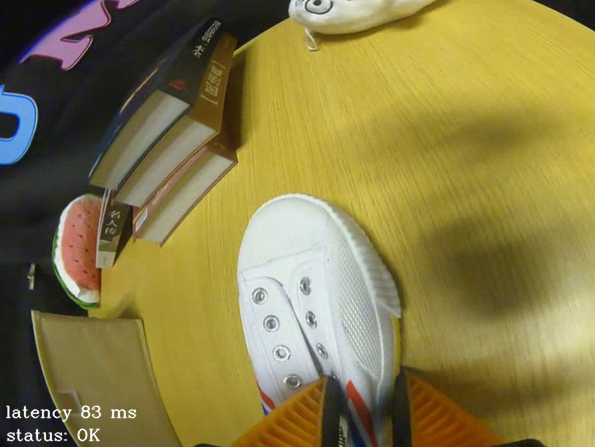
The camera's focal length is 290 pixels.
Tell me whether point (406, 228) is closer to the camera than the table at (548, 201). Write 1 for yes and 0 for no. 0
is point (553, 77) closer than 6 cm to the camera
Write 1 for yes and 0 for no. 0
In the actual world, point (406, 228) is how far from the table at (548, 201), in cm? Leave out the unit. 8.8
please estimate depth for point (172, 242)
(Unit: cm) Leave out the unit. 34.6
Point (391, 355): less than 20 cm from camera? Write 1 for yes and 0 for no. 1
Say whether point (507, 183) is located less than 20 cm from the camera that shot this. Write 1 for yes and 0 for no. 1
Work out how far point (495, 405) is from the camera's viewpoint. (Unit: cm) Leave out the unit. 10.4
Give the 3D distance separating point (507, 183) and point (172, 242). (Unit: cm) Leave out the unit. 35.0
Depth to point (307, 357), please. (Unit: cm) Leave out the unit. 13.7
